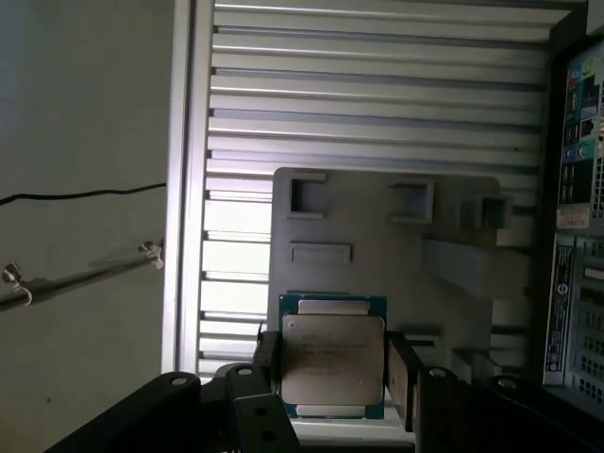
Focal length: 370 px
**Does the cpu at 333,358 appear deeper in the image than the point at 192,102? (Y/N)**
N

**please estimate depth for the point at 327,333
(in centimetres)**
15.4 cm

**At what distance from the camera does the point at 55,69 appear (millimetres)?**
1204 mm

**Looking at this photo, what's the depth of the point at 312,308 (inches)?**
6.3 in

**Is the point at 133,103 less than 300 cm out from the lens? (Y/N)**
Y

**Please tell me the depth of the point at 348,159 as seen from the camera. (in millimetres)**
362 mm

